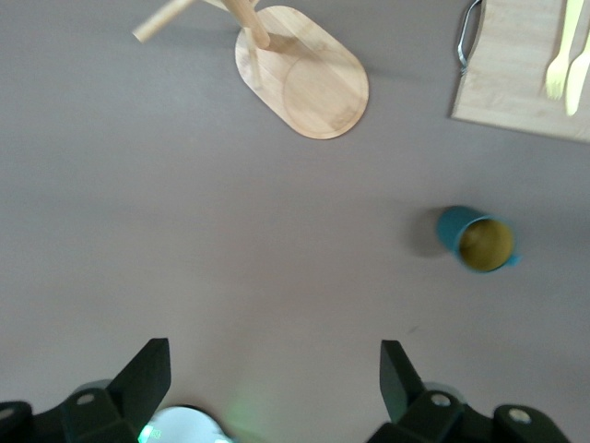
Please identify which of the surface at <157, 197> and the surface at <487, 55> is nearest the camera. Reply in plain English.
It looks like the surface at <487, 55> is nearer.

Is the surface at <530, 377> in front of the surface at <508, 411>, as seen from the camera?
no

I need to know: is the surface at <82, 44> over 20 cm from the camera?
yes

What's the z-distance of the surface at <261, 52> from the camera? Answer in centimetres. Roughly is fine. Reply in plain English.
Close to 53 cm.

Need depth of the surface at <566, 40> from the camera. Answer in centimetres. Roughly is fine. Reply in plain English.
It's about 49 cm away.

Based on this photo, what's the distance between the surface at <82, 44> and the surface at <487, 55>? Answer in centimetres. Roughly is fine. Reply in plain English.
Looks like 61 cm.

